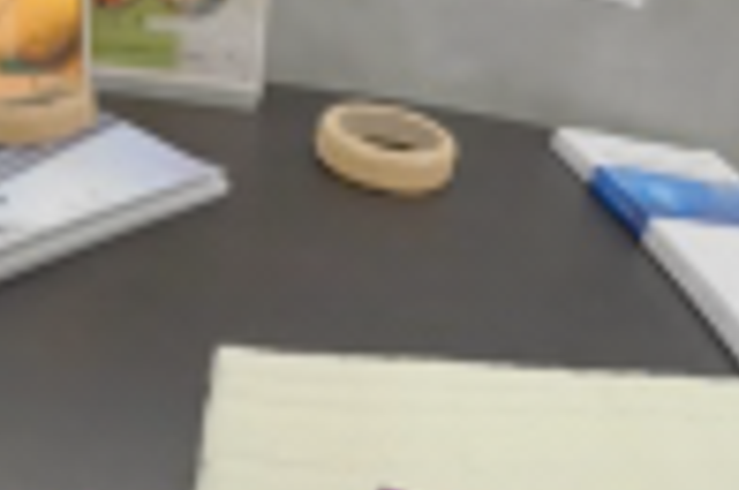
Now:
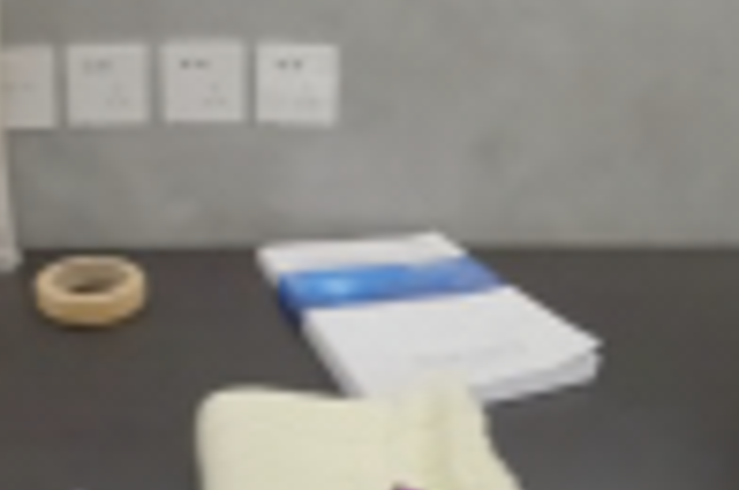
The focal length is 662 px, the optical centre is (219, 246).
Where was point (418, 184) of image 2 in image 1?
[703, 96]
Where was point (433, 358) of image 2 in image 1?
out of view
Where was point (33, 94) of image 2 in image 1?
out of view
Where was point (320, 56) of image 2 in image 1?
out of view
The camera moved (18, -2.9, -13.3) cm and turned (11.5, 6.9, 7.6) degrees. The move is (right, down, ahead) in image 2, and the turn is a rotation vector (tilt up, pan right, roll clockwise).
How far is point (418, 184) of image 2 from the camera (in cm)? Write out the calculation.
In image 1: (703, 96)
Lens distortion: too large to triangulate
Depth ≈ 74.1 cm
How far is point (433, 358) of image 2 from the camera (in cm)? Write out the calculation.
In image 1: out of view, so can't triangulate
Depth ≈ 48.1 cm
